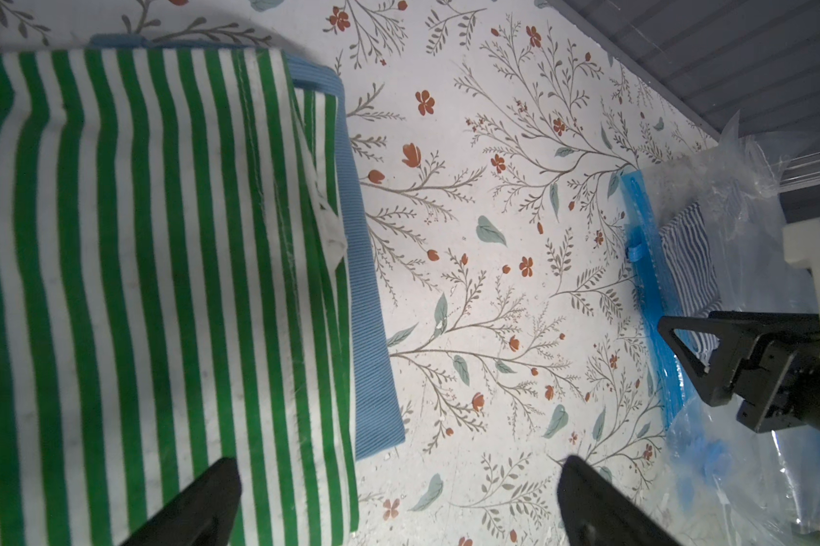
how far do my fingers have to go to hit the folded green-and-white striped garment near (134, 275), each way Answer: The gripper-frame move from the fingertips to the folded green-and-white striped garment near (134, 275) is 8.7 centimeters to the left, 4.3 centimeters up and 3.6 centimeters forward.
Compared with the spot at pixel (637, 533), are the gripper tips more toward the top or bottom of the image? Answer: The gripper tips are nearer the top of the image than the spot at pixel (637, 533).
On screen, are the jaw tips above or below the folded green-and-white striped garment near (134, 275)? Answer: In the frame, the jaw tips are below the folded green-and-white striped garment near (134, 275).
